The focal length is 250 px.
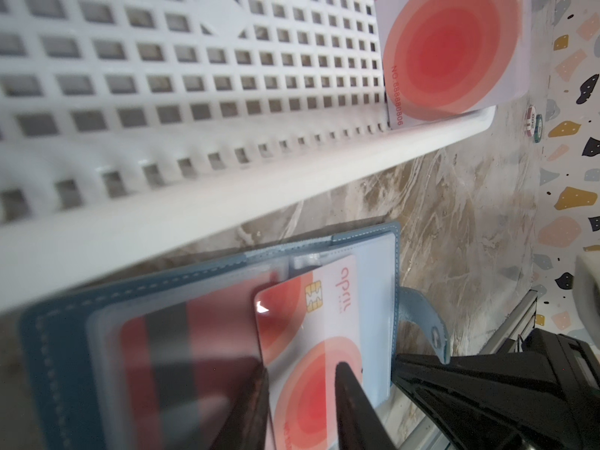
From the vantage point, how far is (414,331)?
7.25 inches

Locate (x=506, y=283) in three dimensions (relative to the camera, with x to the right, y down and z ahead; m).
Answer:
(0.295, 0.078, 0.354)

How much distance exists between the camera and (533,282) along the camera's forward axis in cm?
52.5

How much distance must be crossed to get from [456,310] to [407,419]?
4.06 inches

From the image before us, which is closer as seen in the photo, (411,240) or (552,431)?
(552,431)

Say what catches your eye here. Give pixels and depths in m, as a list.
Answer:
- credit card (330, 312): 0.114 m
- slate-blue card holder (55, 351): 0.061 m
- white slotted basket (179, 98): 0.077 m

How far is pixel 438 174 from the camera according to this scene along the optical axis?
19.4 centimetres

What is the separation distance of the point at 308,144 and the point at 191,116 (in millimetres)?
48

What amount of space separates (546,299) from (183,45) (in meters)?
0.726

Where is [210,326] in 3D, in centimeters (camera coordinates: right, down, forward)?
(-3.1, 3.3, 8.6)

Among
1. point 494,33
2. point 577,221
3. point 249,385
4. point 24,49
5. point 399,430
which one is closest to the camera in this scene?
point 24,49

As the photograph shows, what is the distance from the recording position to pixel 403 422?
0.185m

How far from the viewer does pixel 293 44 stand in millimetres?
101

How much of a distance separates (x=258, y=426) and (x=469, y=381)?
0.422ft

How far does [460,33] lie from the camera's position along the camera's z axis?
112mm

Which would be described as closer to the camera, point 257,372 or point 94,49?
point 94,49

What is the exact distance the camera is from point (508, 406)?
12.3 cm

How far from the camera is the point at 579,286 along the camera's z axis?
0.354ft
